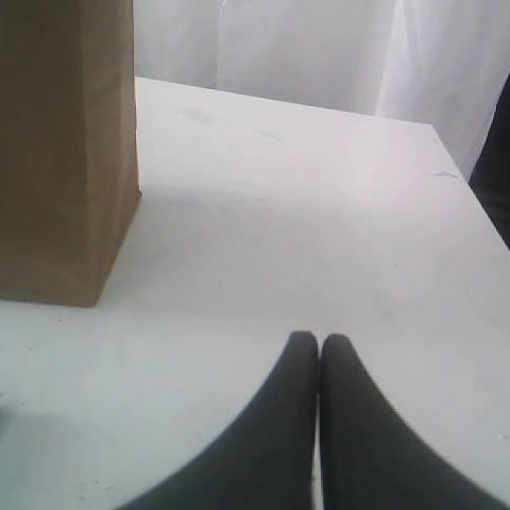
Quick one: lateral offset from the jaws to the bag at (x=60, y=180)? Tell me briefly.
Looks like 0.149 meters to the left.
From the tips of the fingers, how far forward along the approach axis is the bag? Tell me briefly.
Roughly 0.202 meters ahead of the tips.
